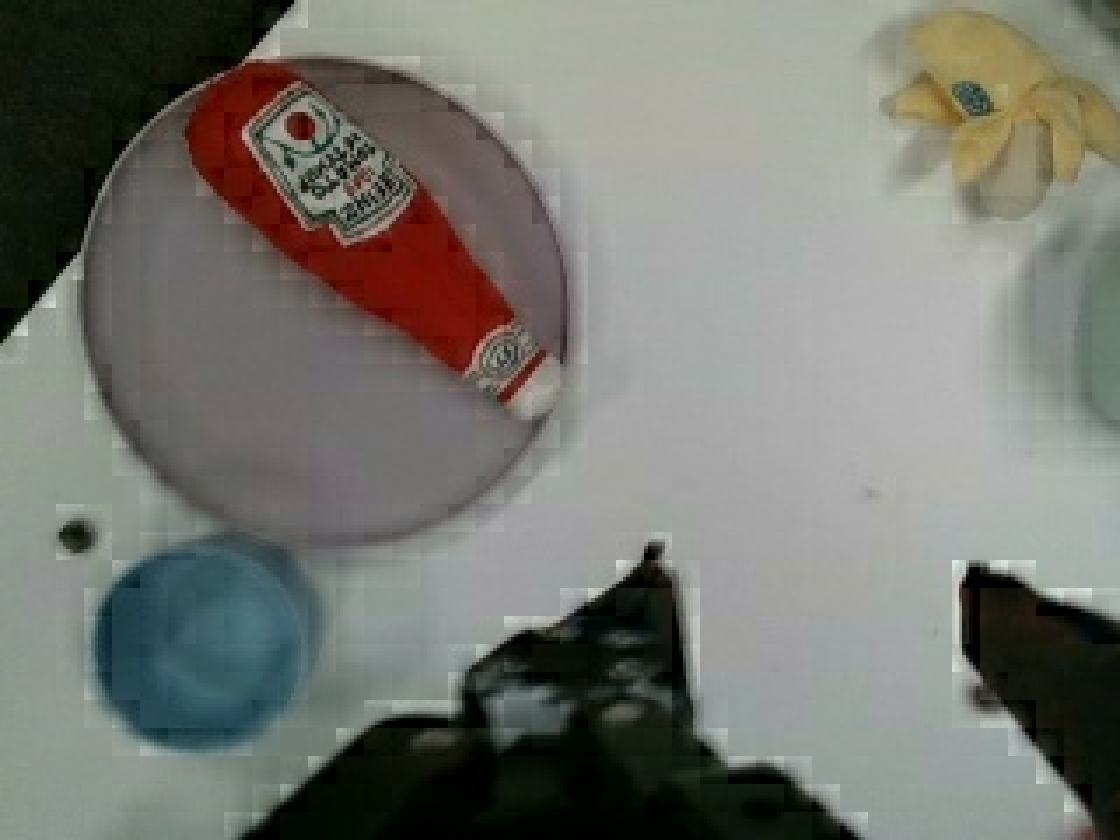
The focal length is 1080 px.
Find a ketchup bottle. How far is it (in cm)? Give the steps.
Pixel: (288, 162)
Opposite edges: (207, 89), (556, 397)
Size in the image = sqrt((556 - 207)^2 + (397 - 89)^2) = 465 px
Actual size ≈ 22.8 cm
Distance from the camera = focal length * actual size / size in the image = 1080 * 22.8 / 465 = 53.0 cm
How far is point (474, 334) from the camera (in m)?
0.543
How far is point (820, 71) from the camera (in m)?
0.603
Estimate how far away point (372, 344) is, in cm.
58.2
